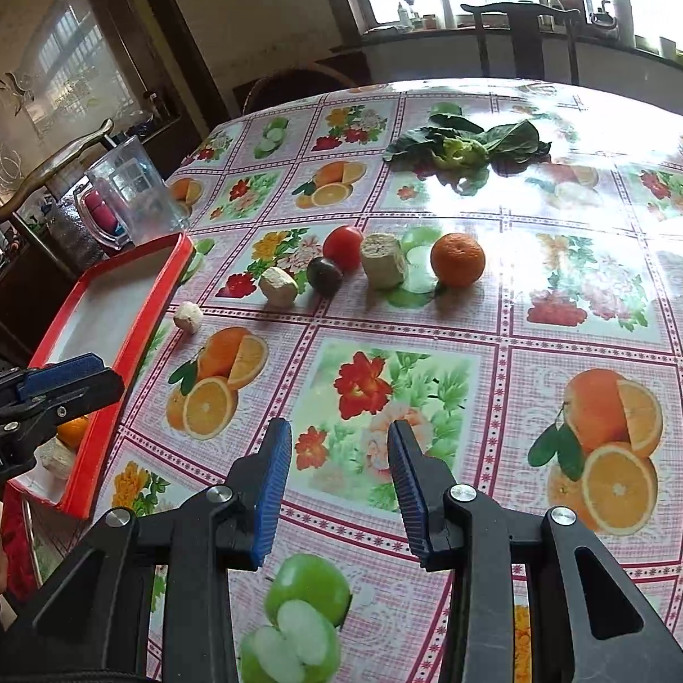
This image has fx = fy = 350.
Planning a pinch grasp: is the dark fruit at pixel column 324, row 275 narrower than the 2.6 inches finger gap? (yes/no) yes
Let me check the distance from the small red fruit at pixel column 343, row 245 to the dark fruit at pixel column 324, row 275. approximately 1.1 inches
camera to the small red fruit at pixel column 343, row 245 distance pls approximately 9.6 inches
